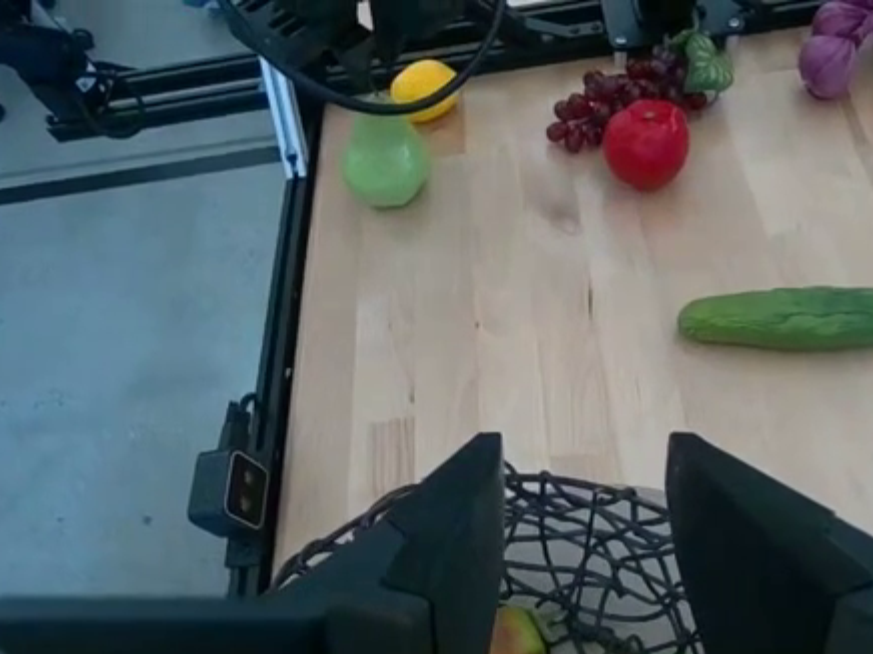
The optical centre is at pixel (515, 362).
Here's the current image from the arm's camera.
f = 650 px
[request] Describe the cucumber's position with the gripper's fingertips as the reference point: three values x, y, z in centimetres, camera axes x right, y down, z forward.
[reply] (17.5, -4.3, 32.6)
